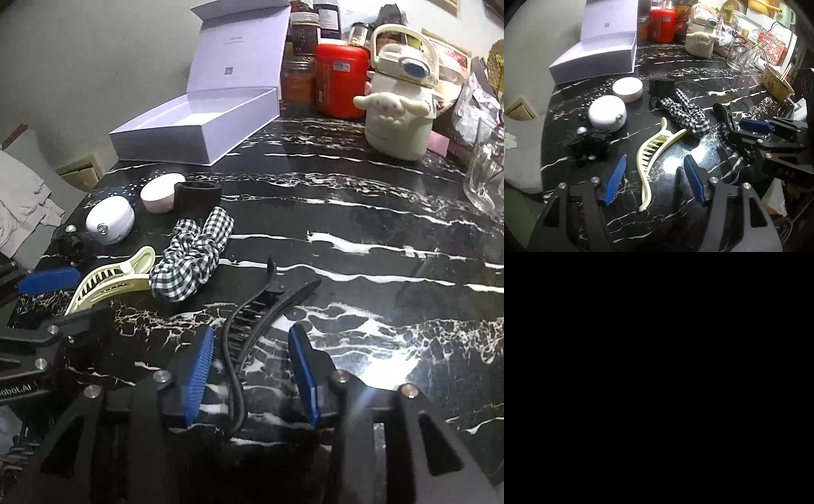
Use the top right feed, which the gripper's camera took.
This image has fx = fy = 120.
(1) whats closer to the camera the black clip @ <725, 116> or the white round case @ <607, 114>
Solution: The white round case
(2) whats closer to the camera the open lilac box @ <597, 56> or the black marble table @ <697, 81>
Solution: The open lilac box
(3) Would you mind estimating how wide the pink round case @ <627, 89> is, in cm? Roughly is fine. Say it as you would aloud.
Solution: Five centimetres
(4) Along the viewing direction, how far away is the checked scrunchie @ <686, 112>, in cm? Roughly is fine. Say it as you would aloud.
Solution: Sixteen centimetres
